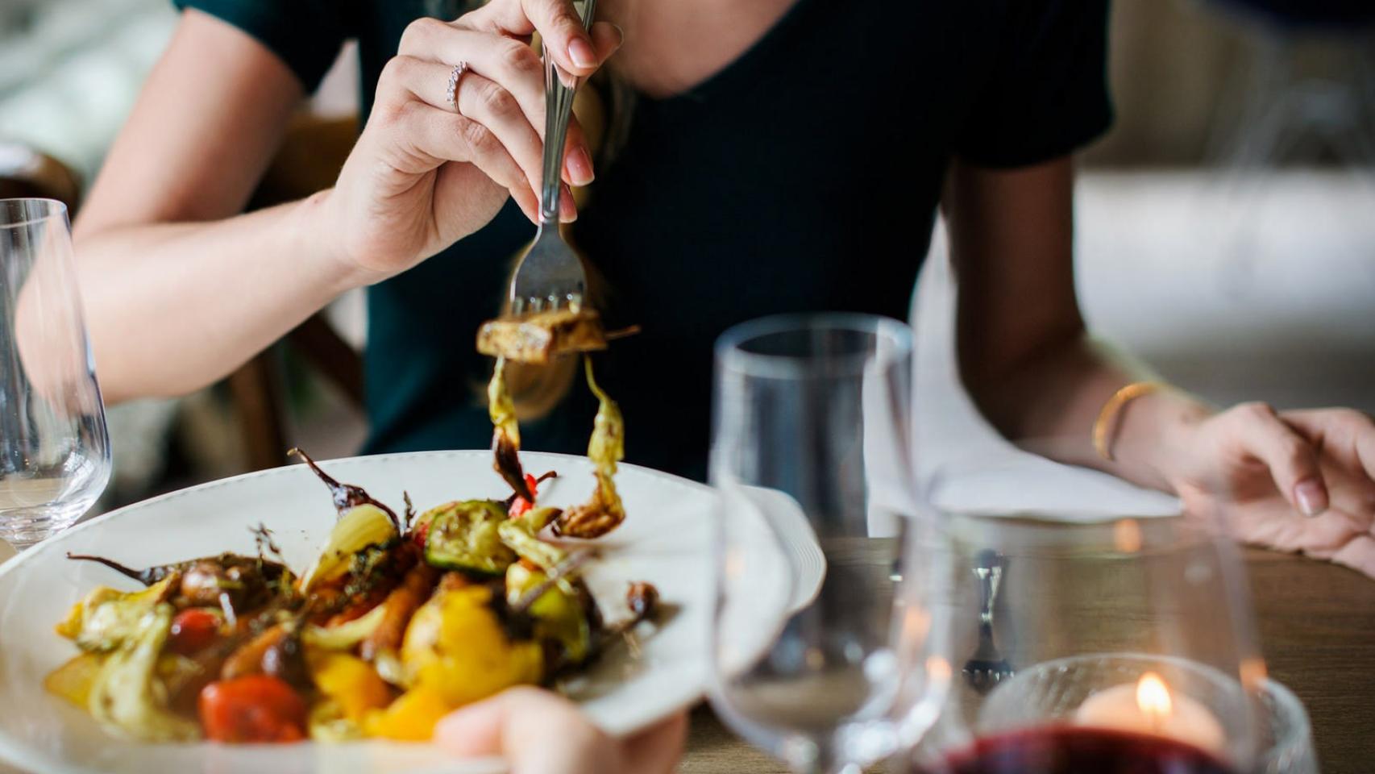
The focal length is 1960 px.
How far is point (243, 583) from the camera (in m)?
0.738
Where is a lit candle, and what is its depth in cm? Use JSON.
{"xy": [1152, 713], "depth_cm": 60.7}
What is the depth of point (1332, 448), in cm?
92.2
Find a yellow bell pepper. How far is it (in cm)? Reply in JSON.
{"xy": [467, 647], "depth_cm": 67.1}
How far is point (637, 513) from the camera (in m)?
0.818
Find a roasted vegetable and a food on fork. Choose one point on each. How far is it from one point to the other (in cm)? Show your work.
Roasted vegetable: at (210, 578), depth ≈ 73.4 cm
Food on fork: at (542, 335), depth ≈ 77.4 cm
Difference in the image plane ≈ 15.2 cm
Depth difference = 77.4 - 73.4 = 4.0 cm
Total distance = sqrt(difference in the image plane^2 + depth difference^2) = sqrt(15.2^2 + 4.0^2) = 15.7 cm
